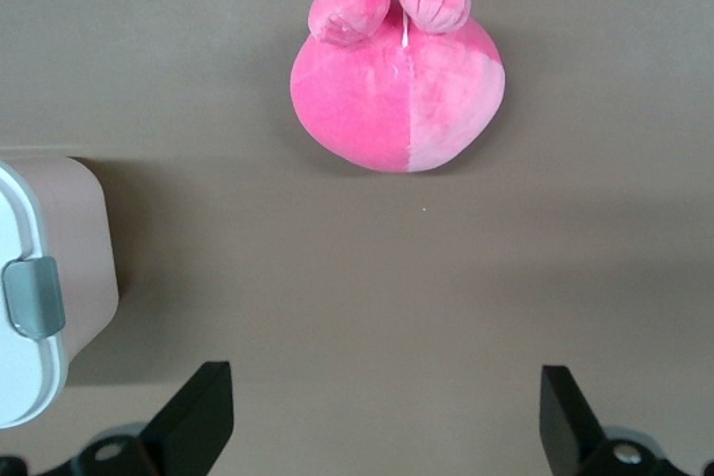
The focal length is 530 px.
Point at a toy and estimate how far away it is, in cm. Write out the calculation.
Location: (398, 76)
Endpoints: (291, 88), (498, 57)
Apparent size = sqrt((498 - 291)^2 + (88 - 57)^2) = 209 px
True size ≈ 17.3 cm
Depth = focal length * true size / apparent size = 530 * 17.3 / 209 = 43.9 cm
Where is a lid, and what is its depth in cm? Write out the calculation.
Location: (26, 311)
Endpoints: (27, 185), (27, 421)
Apparent size = 421 - 185 = 236 px
True size ≈ 19.8 cm
Depth = focal length * true size / apparent size = 530 * 19.8 / 236 = 44.5 cm
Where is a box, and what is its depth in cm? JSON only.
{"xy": [53, 293], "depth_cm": 42.1}
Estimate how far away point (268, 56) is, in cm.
52.2
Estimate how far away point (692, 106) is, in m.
0.539
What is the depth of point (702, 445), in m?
0.615
